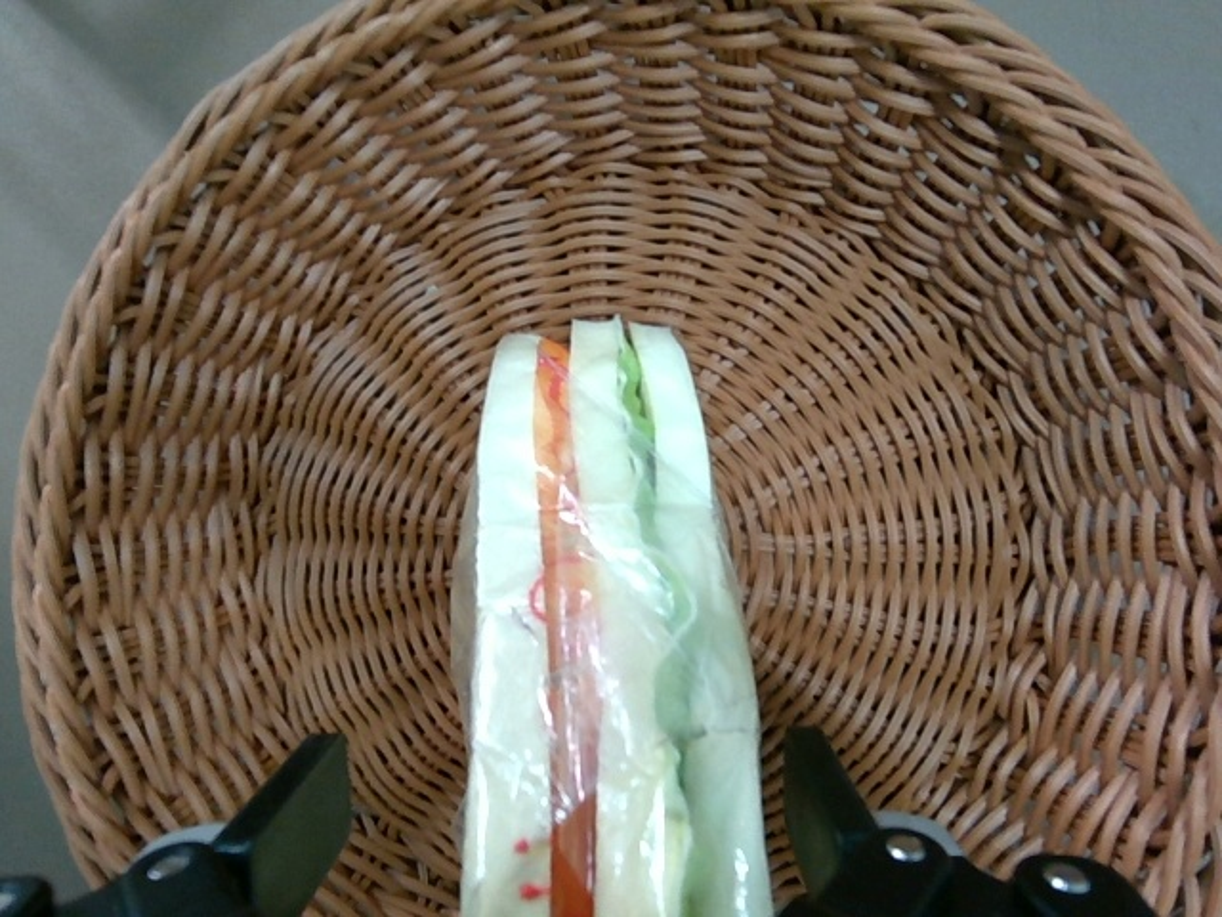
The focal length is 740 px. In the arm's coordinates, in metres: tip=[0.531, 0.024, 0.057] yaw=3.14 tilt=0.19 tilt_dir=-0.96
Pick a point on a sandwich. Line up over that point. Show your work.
Sandwich: pixel (602, 631)
Spot straight below the gripper: (561, 706)
Error right in the image ~ 0.014 m
Error up in the image ~ 0.025 m
Image right, in the arm's axes = (cos(yaw), sin(yaw)) = (cos(3.14), sin(3.14)) = (-1.000, 0.002)
Image up, in the arm's axes = (-sin(yaw), cos(yaw)) = (-0.002, -1.000)
Move = error right * image right + error up * image up = 0.014 * (-1.000, 0.002) + 0.025 * (-0.002, -1.000) = (-0.014, -0.025) m
New position = tip + move = (0.531, 0.024) + (-0.014, -0.025) = (0.517, -0.001) m
Length of the move = sqrt((-0.014)**2 + (-0.025)**2) = 0.029 m
Lined up already (within 0.02 m)? 0.029 >= 0.02, so no
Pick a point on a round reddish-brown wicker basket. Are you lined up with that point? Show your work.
Round reddish-brown wicker basket: pixel (289, 383)
Spot straight below the gripper: (561, 706)
Error right in the image ~ -0.089 m
Error up in the image ~ 0.079 m
Image right, in the arm's axes = (cos(yaw), sin(yaw)) = (cos(3.14), sin(3.14)) = (-1.000, 0.002)
Image up, in the arm's axes = (-sin(yaw), cos(yaw)) = (-0.002, -1.000)
Move = error right * image right + error up * image up = -0.089 * (-1.000, 0.002) + 0.079 * (-0.002, -1.000) = (0.089, -0.079) m
New position = tip + move = (0.531, 0.024) + (0.089, -0.079) = (0.620, -0.055) m
Length of the move = sqrt(0.089**2 + (-0.079)**2) = 0.119 m
Lined up (within 0.02 m)? 0.119 >= 0.02, so no
